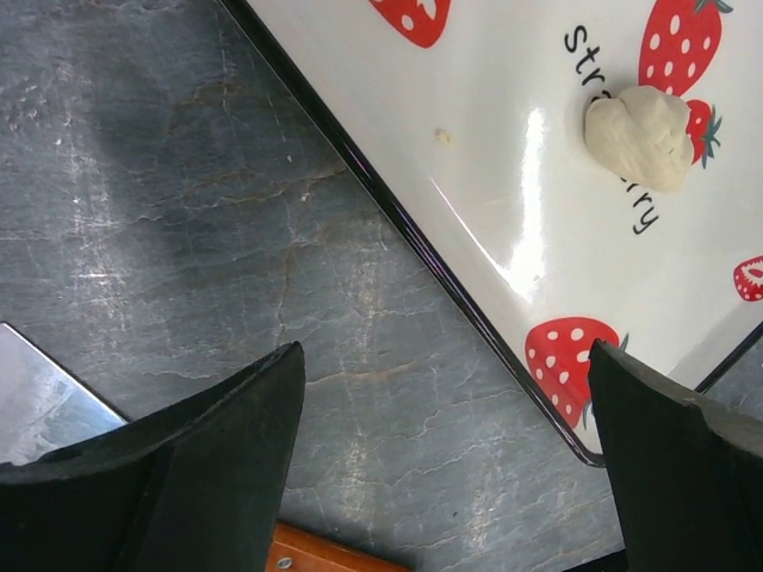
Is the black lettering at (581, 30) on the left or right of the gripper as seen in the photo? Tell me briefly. My answer: right.
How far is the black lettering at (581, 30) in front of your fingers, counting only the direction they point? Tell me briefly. Around 12.9 centimetres to go.
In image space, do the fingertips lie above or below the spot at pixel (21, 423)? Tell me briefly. In the frame, the fingertips are above the spot at pixel (21, 423).
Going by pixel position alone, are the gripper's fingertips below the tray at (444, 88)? Yes.
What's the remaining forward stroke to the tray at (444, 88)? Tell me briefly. 9.7 centimetres along the approach axis.
